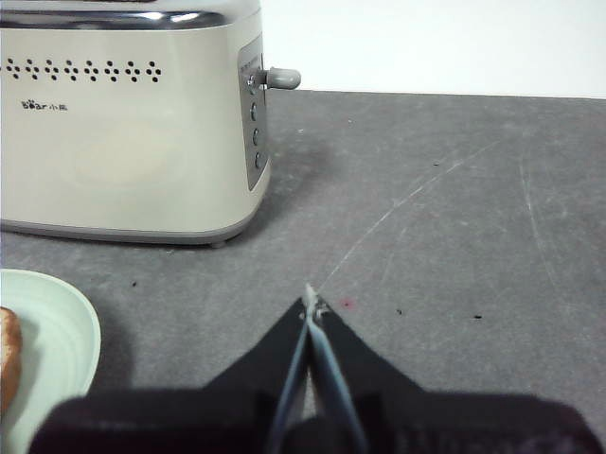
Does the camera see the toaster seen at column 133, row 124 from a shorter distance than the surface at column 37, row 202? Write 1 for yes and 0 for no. 1
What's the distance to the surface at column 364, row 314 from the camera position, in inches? Approx. 11.6 inches.
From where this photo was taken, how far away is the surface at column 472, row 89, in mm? Approx. 693 millimeters.
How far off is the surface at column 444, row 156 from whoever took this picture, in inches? Approx. 19.9 inches.
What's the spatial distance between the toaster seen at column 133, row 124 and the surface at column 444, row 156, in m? Approx. 0.353 meters.
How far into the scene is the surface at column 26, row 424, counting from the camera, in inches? Approx. 8.8 inches.
